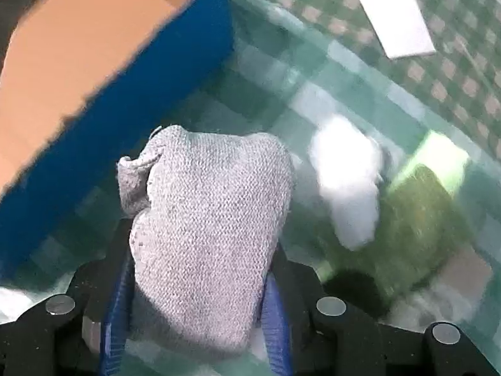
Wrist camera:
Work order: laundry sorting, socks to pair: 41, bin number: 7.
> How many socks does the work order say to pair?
The work order says to pair 41 socks.
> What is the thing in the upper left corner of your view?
It looks like a box with a blue outer side and a tan interior.
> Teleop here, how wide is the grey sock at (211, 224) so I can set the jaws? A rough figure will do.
~4 cm.
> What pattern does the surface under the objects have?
Green and whitish checks.
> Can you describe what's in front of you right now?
A bunched-up grey knitted item, probably a sock, is at my gripper, above a green checked surface. A blue and tan box is on the left, and some blurry white and green soft items lie on the right. A piece of something white is near the top edge.
